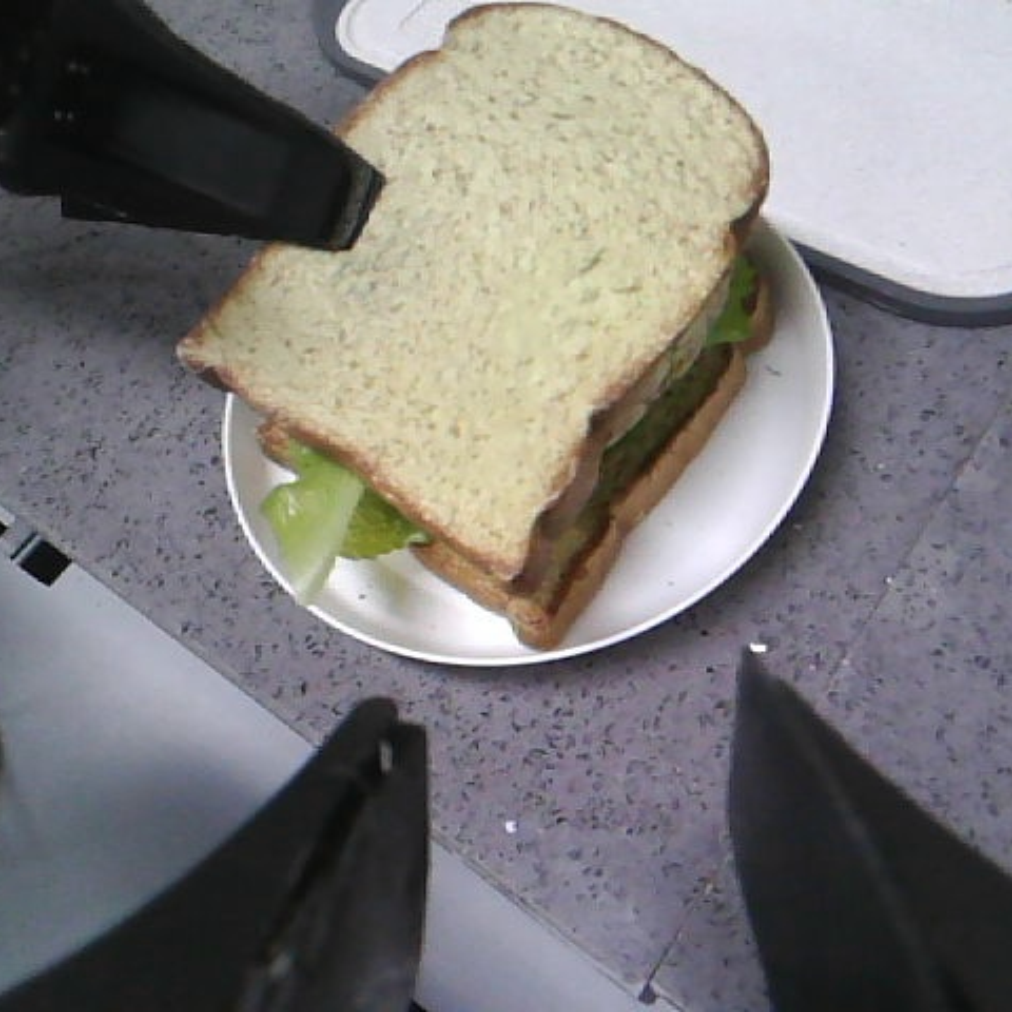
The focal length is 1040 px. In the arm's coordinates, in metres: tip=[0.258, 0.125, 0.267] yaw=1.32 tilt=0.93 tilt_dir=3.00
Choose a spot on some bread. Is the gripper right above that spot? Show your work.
Bread: pixel (532, 275)
Going straight down, the gripper lands at: (677, 963)
Gap right in the image: about -0.019 m
Gap up in the image: about 0.148 m
Image right, in the arm's axes = (cos(yaw), sin(yaw)) = (cos(1.32), sin(1.32)) = (0.248, 0.969)
Image up, in the arm's axes = (-sin(yaw), cos(yaw)) = (-0.969, 0.248)
Move = gap right * image right + gap up * image up = -0.019 * (0.248, 0.969) + 0.148 * (-0.969, 0.248) = (-0.148, 0.018) m
Target = tip + move = (0.258, 0.125) + (-0.148, 0.018) = (0.110, 0.143) m
Length of the move = sqrt((-0.148)^2 + 0.018^2) = 0.149 m
Lined up (within 0.02 m)? 0.149 >= 0.02, so no
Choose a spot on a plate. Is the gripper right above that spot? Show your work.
Plate: pixel (734, 494)
Going straight down, the gripper lands at: (677, 963)
Gap right in the image: about 0.026 m
Gap up in the image: about 0.117 m
Image right, in the arm's axes = (cos(yaw), sin(yaw)) = (cos(1.32), sin(1.32)) = (0.248, 0.969)
Image up, in the arm's axes = (-sin(yaw), cos(yaw)) = (-0.969, 0.248)
Move = gap right * image right + gap up * image up = 0.026 * (0.248, 0.969) + 0.117 * (-0.969, 0.248) = (-0.107, 0.054) m
Target = tip + move = (0.258, 0.125) + (-0.107, 0.054) = (0.151, 0.179) m
Length of the move = sqrt((-0.107)^2 + 0.054^2) = 0.120 m
Lined up (within 0.02 m)? 0.120 >= 0.02, so no
